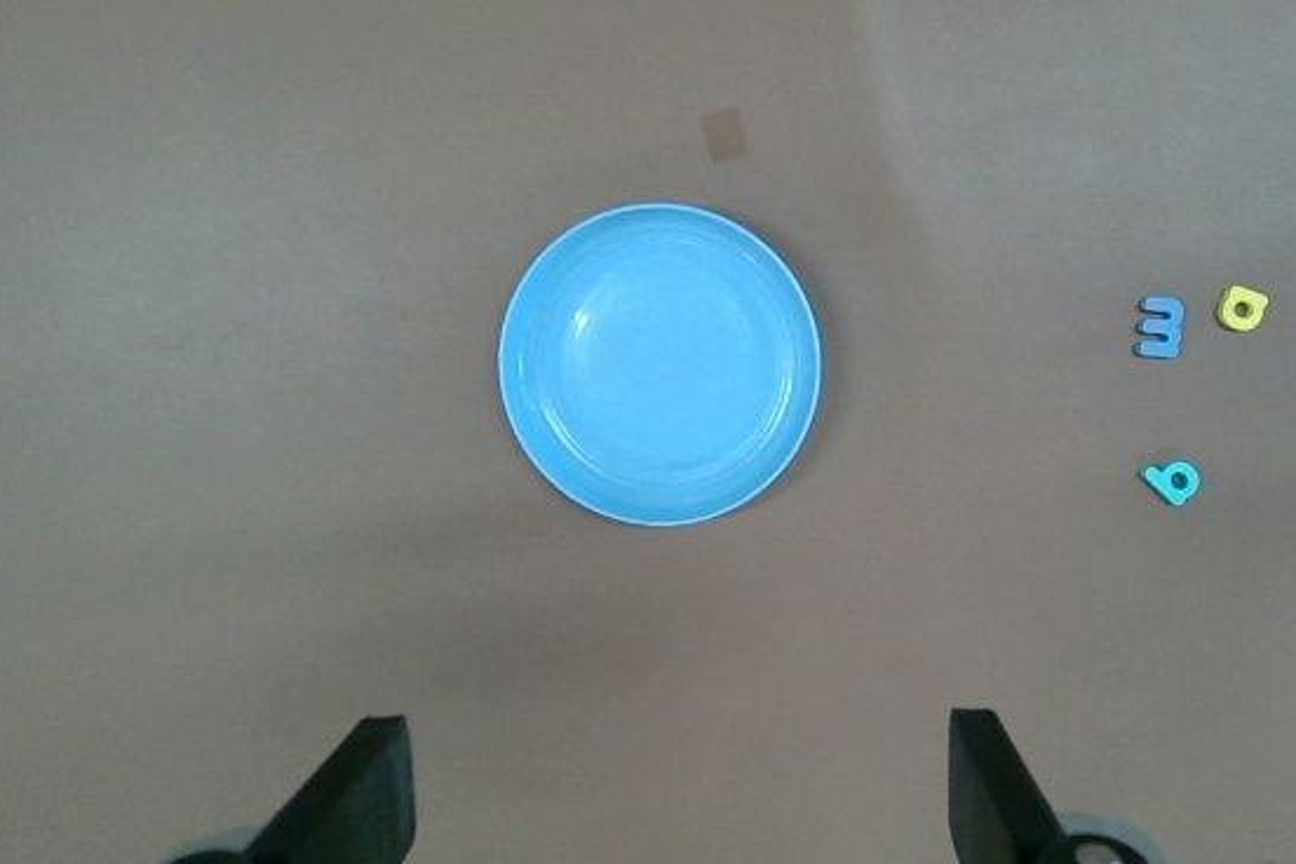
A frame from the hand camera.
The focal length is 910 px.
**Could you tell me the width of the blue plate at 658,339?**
19.7 cm

